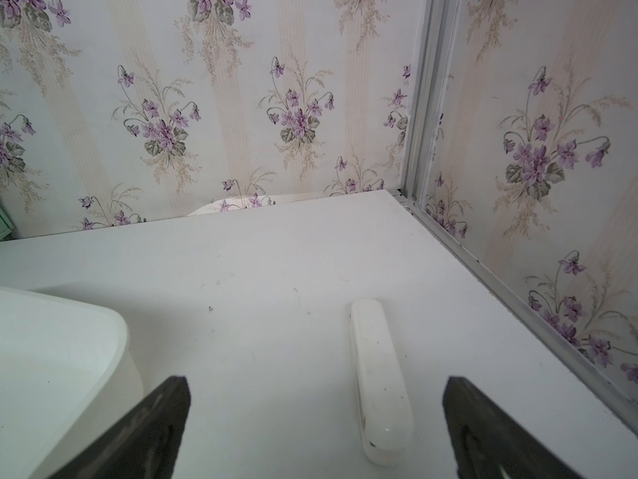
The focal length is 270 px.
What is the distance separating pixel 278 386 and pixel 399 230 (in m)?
0.273

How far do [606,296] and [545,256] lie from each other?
0.202 feet

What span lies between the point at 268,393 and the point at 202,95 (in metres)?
0.389

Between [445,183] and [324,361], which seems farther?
[445,183]

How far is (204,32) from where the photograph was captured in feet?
1.189

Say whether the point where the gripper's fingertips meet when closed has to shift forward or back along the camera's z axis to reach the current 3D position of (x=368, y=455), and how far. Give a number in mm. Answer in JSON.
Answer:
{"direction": "forward", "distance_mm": 79}

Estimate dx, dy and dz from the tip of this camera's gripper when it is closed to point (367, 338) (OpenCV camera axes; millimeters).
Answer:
(39, 18, 107)

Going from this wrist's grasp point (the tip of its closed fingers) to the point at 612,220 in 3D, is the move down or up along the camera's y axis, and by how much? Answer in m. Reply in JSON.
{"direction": "up", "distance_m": 0.066}

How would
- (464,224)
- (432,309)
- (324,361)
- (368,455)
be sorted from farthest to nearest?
1. (464,224)
2. (432,309)
3. (324,361)
4. (368,455)

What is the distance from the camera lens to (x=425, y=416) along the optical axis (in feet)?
0.643

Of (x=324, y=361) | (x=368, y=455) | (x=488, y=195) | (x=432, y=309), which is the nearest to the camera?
(x=368, y=455)

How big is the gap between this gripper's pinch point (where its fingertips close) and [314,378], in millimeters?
133

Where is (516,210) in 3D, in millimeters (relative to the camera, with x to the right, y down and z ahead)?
(241, -33, 340)

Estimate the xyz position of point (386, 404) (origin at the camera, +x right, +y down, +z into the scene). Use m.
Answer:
(0.041, 0.093, 0.164)

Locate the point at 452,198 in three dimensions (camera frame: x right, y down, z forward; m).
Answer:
(0.214, -0.062, 0.442)

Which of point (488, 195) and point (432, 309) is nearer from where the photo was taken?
point (432, 309)

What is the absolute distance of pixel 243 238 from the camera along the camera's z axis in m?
0.385

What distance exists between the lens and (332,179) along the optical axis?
1.638ft

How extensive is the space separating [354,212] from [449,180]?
0.527 feet

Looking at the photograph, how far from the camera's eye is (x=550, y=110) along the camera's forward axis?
0.289 metres

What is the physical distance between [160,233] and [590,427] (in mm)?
499

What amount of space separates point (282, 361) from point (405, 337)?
0.112m

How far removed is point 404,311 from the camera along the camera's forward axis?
0.896 ft

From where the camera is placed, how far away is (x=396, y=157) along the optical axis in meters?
0.508

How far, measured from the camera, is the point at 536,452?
0.063 metres

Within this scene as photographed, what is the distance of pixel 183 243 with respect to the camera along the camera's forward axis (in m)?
0.377

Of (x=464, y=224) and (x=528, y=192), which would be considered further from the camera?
(x=464, y=224)
